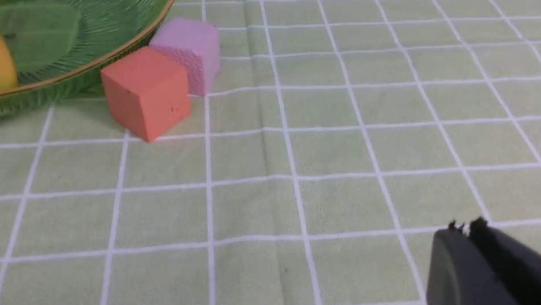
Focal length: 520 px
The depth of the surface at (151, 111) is 31.5 centimeters.
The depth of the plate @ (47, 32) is 40.7 centimeters.
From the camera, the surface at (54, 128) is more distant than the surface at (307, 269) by 6.5 centimeters.
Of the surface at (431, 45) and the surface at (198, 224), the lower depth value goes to the surface at (198, 224).
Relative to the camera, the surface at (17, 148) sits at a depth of 31.9 centimeters.
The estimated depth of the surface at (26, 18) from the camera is 41.9 centimeters.
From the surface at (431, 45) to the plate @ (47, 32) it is 30.5 centimeters.
